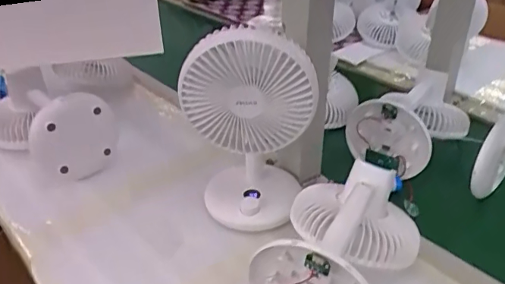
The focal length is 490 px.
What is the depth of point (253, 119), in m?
0.444
